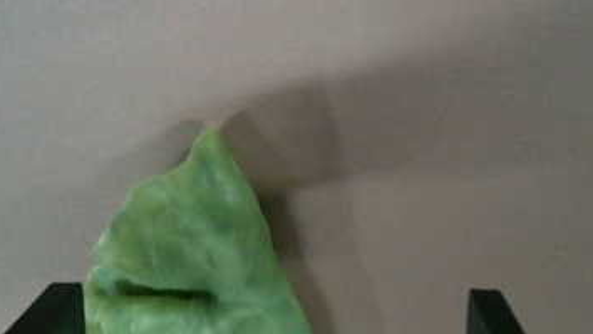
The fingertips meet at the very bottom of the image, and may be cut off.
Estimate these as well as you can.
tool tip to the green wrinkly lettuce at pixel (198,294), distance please 69 mm
